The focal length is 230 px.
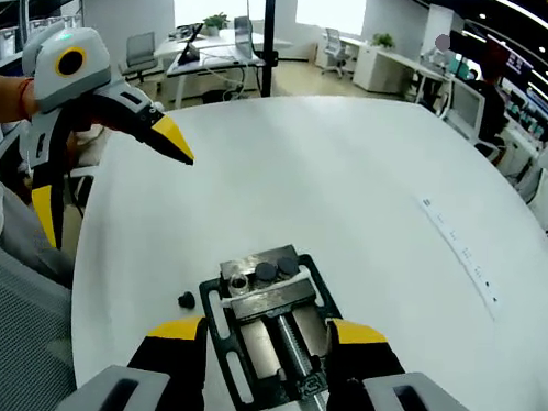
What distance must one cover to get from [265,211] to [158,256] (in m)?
0.16

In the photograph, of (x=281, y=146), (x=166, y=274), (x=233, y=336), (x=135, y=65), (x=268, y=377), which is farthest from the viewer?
(x=135, y=65)

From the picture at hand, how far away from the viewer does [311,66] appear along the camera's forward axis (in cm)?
384.0

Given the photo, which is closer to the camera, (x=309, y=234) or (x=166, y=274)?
(x=166, y=274)

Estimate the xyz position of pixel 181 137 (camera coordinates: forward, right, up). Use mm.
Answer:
(186, -80, 59)

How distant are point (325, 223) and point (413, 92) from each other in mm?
4097

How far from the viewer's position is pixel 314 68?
3.73 metres

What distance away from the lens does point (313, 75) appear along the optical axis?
3.37m

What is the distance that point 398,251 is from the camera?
306 millimetres

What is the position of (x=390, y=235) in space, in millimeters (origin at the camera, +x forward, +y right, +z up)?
(324, 178, -45)

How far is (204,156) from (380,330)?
39.7 cm

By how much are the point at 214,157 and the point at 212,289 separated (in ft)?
0.84

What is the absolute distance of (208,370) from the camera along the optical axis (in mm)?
184

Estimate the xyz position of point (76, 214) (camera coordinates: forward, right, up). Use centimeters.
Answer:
(84.0, -96.1, -4.2)

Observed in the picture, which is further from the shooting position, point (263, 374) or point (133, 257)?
point (133, 257)

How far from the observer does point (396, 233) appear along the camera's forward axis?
32.8 centimetres

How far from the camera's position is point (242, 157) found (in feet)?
1.38

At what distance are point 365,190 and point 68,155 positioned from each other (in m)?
0.98

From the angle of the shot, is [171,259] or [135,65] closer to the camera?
[171,259]

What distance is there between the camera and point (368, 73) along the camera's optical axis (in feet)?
9.48

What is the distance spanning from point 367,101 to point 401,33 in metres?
5.09

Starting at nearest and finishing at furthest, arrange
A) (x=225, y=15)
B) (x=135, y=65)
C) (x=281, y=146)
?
(x=281, y=146)
(x=225, y=15)
(x=135, y=65)

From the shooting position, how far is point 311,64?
3980 mm
